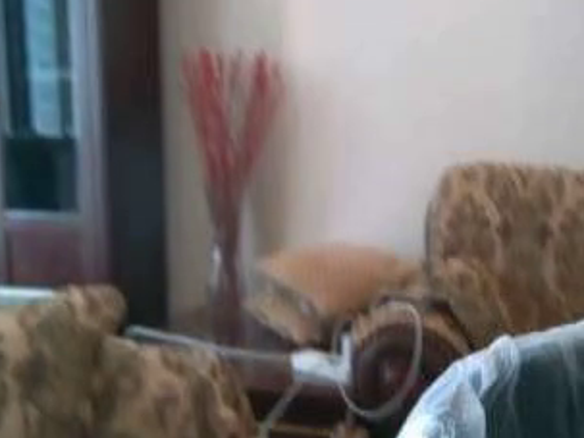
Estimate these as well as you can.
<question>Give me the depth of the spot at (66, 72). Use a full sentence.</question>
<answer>The camera is separated from the spot at (66, 72) by 247 centimetres.</answer>
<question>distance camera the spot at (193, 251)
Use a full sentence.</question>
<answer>The distance from the camera to the spot at (193, 251) is 275 centimetres.</answer>
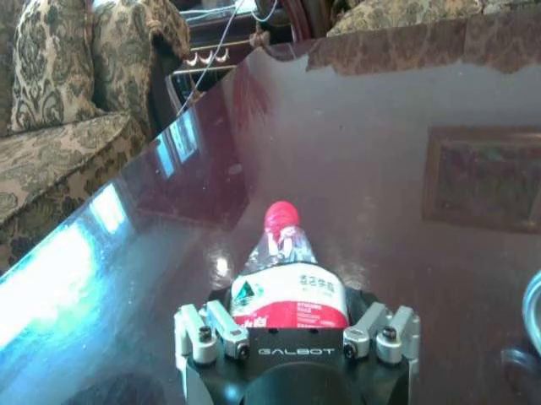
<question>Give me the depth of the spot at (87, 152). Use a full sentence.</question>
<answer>The camera is separated from the spot at (87, 152) by 80 centimetres.</answer>
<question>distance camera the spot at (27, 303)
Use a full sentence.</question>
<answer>The distance from the camera to the spot at (27, 303) is 30 centimetres.</answer>
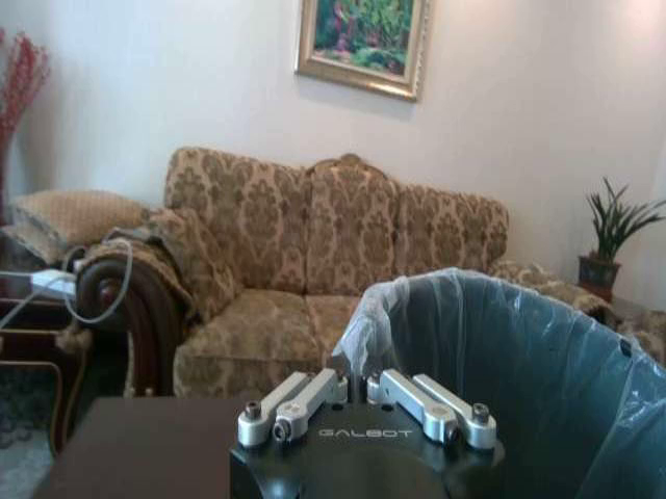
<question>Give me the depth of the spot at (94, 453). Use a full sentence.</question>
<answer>The camera is separated from the spot at (94, 453) by 66 centimetres.</answer>
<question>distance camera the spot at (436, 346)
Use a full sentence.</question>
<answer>The distance from the camera to the spot at (436, 346) is 27 centimetres.</answer>
